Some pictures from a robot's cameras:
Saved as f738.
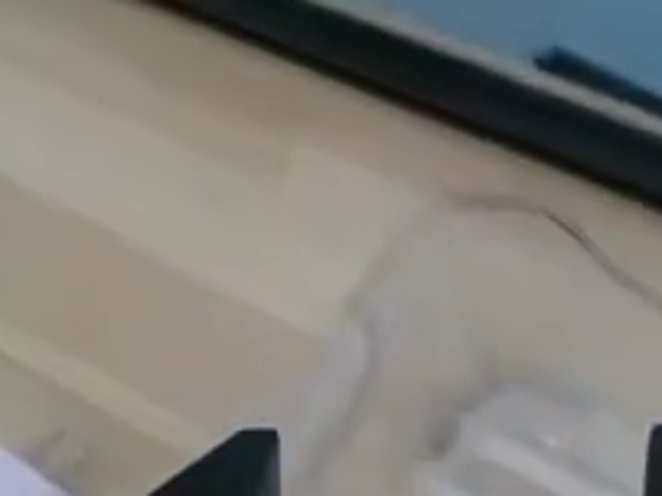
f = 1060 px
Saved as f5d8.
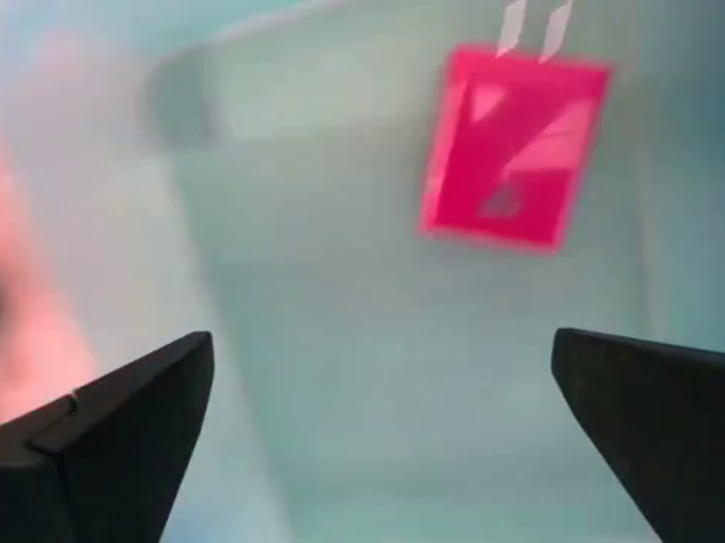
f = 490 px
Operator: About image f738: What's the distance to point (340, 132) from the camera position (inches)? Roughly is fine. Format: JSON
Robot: {"estimate_in": 17}
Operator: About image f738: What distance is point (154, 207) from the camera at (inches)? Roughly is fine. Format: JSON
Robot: {"estimate_in": 17}
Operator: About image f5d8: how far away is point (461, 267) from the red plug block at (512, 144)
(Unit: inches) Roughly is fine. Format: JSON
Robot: {"estimate_in": 2}
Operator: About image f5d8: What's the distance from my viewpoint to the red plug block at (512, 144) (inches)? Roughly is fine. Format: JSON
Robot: {"estimate_in": 6}
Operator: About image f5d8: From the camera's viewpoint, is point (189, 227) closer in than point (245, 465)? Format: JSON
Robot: {"estimate": true}
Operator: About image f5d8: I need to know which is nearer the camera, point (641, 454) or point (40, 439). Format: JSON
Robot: {"estimate": "point (40, 439)"}
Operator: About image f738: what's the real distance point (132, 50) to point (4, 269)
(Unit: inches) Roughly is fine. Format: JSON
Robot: {"estimate_in": 4}
